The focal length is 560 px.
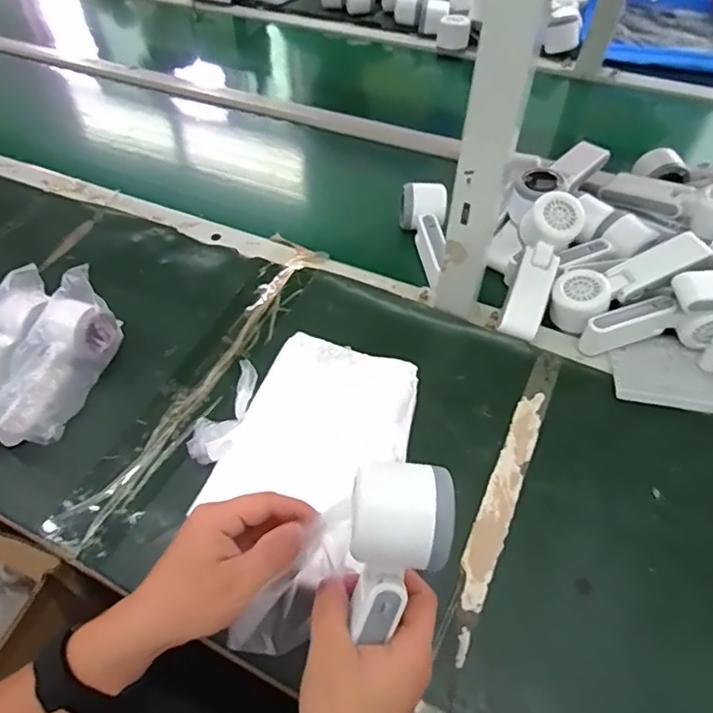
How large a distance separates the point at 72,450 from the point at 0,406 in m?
0.077

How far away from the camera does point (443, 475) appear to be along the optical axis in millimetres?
324

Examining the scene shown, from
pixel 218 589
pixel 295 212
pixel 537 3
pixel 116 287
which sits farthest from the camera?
pixel 295 212

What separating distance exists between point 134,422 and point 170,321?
0.465 ft

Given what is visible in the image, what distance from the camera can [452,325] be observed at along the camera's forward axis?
624mm

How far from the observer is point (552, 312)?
621mm

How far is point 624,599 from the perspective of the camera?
0.461m

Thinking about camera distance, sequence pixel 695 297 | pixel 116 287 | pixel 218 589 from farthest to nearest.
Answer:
1. pixel 116 287
2. pixel 695 297
3. pixel 218 589

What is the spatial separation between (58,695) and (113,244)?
551 mm

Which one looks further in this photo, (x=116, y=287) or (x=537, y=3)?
(x=116, y=287)

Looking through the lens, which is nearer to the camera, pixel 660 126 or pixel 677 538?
pixel 677 538

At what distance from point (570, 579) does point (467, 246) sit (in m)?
0.316

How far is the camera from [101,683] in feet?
1.076

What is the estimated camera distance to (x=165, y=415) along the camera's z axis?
0.557 metres

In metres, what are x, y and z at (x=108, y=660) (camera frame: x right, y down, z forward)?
(-0.150, 0.184, 0.324)

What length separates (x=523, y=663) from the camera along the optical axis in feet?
1.407

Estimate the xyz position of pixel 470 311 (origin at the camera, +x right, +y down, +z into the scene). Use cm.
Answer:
(12.7, -5.0, 63.9)

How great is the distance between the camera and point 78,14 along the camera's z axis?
1.562 metres

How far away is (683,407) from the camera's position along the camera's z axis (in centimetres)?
57.3

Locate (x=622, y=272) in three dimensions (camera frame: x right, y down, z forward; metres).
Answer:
(0.288, -0.091, 0.629)

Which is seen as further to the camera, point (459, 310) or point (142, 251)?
point (142, 251)

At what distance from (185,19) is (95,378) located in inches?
44.29

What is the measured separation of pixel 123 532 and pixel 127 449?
85 mm
